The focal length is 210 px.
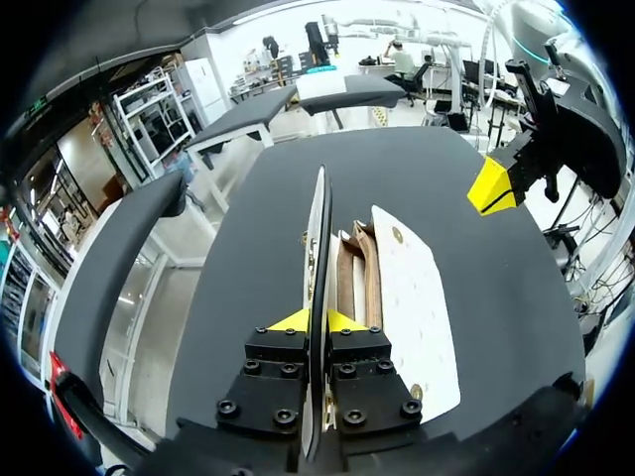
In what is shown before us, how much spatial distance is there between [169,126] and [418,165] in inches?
158.72

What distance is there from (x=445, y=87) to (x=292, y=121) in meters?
3.640

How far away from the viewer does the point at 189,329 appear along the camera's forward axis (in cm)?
29.2

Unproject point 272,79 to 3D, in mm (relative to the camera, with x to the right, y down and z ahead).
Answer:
(-1020, -3566, 3742)

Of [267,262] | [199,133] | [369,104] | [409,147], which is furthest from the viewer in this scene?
[199,133]

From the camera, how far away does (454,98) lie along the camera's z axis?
4.277ft

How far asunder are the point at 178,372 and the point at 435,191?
595 mm

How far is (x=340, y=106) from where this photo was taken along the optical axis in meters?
1.221

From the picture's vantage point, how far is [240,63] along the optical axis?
356.5cm

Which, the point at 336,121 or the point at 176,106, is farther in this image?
the point at 176,106

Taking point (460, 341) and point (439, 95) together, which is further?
point (439, 95)

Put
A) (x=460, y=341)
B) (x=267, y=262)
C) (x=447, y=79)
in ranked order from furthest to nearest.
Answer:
1. (x=447, y=79)
2. (x=267, y=262)
3. (x=460, y=341)

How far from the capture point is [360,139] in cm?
60.4

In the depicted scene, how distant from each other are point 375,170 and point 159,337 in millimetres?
1755

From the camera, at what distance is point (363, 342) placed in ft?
0.258

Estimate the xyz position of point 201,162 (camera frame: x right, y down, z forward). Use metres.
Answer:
(-0.907, -0.584, 1.405)

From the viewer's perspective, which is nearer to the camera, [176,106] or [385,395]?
[385,395]

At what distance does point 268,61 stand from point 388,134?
16.028 ft

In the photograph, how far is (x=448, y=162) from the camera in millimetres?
444

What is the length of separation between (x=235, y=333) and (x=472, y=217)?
459mm

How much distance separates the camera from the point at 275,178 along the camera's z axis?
0.542 metres

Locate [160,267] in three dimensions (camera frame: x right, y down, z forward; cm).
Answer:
(-132.1, 26.2, 139.7)

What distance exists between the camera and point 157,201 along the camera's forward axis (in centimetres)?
73.9
